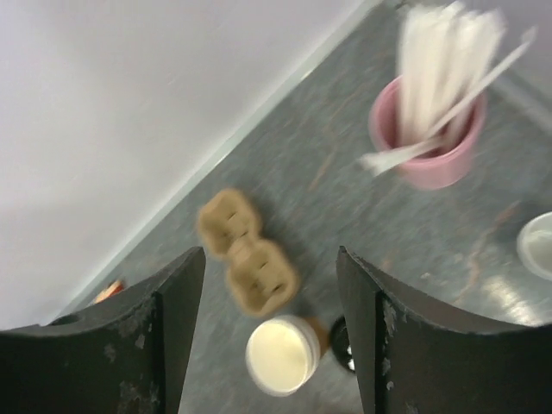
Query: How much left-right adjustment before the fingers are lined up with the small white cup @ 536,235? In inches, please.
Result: right 11.1 inches
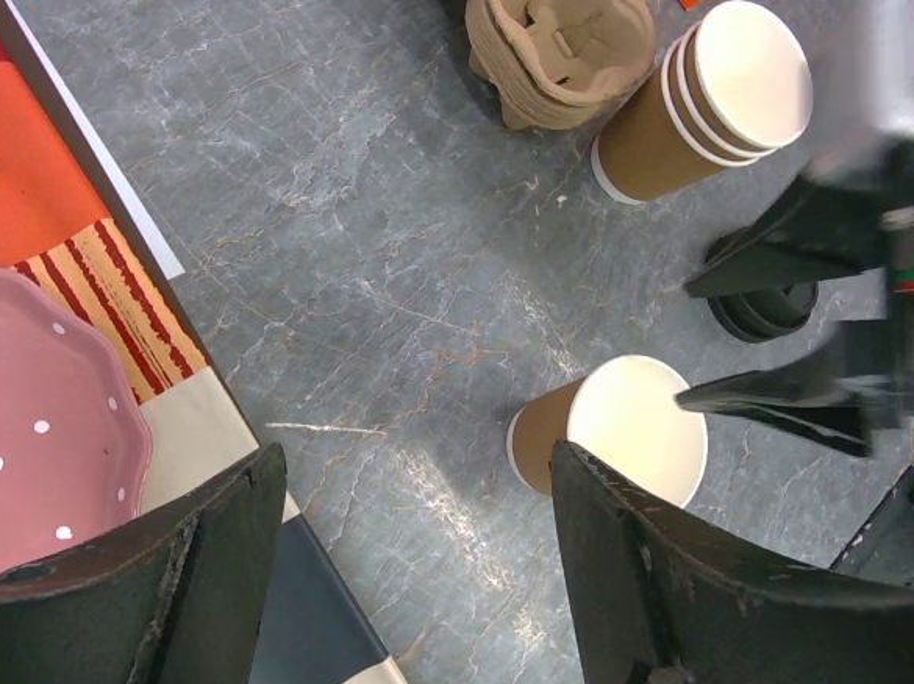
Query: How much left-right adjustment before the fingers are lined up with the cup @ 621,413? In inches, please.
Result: right 4.0 inches
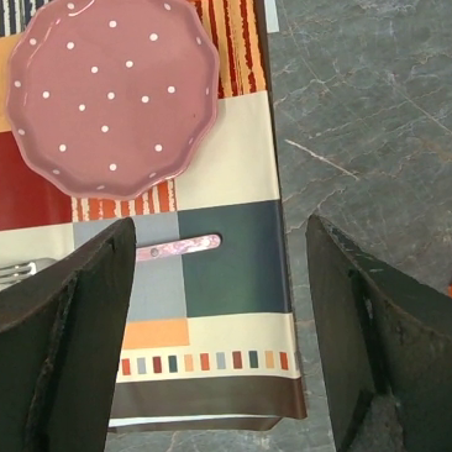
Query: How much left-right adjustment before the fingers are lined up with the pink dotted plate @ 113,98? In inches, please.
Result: left 3.9 inches
